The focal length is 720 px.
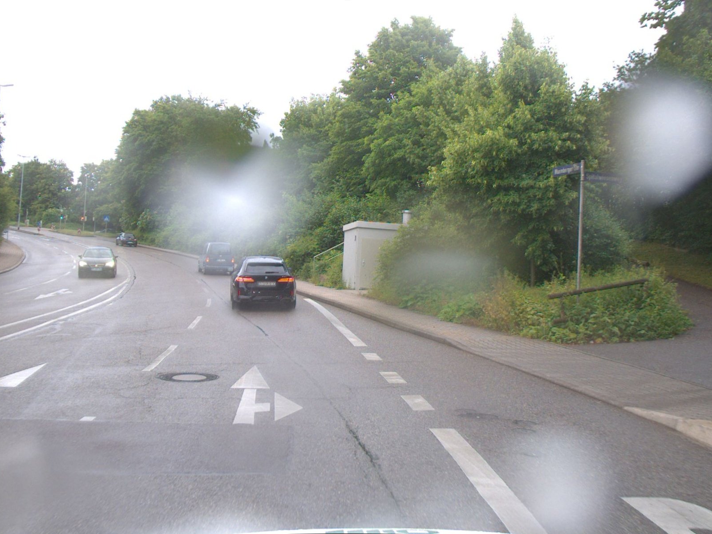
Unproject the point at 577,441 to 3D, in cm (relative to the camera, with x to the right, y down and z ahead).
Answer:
(200, 151, 654)

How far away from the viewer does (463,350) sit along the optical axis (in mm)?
12951

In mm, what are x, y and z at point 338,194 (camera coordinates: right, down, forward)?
(-1100, -4252, 44298)

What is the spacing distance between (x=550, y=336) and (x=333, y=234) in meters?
24.6

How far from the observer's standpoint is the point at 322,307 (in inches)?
859

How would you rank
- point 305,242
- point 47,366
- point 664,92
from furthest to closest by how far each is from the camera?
point 305,242 → point 664,92 → point 47,366

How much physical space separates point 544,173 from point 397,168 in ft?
71.0

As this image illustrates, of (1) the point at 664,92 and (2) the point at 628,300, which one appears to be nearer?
(2) the point at 628,300

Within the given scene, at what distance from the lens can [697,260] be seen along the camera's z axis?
26128mm

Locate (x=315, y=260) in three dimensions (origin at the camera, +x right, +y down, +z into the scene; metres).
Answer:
(-1.94, -0.28, 34.67)

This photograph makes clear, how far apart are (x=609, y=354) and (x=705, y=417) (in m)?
5.20

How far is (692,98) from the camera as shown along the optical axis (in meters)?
23.0

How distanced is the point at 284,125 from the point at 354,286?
31516mm

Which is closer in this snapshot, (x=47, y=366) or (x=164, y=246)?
(x=47, y=366)

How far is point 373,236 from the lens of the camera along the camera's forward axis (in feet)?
99.7

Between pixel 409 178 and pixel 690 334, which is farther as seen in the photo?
pixel 409 178

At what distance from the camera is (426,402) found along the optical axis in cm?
825

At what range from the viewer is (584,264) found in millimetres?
17116

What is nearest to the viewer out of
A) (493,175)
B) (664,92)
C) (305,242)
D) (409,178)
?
(493,175)

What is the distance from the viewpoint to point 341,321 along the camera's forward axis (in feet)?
58.6

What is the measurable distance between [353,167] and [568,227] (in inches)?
1084

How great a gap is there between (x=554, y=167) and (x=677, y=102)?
10157 millimetres

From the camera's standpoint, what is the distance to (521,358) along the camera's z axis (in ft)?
38.6
